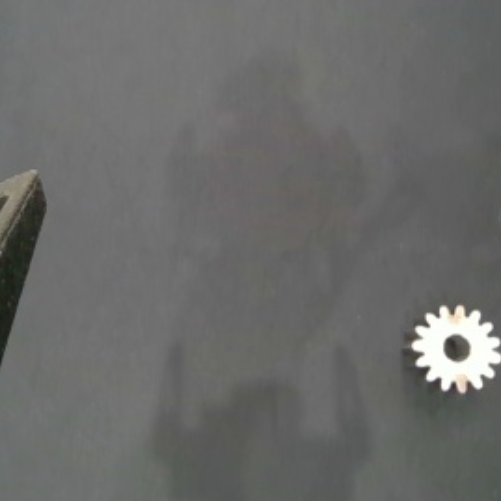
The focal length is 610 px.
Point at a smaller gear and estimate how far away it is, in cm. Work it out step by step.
Pixel: (457, 352)
Edge pixels: (427, 320), (484, 377)
Span in the image = √((484 - 427)² + (377 - 320)²) = 81 px
True span ≈ 4.8 cm
Depth = focal length · true span / span in the image = 610 · 4.8 / 81 = 36.1 cm
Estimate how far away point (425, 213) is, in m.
0.410
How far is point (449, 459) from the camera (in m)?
0.369
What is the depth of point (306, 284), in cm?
40.4
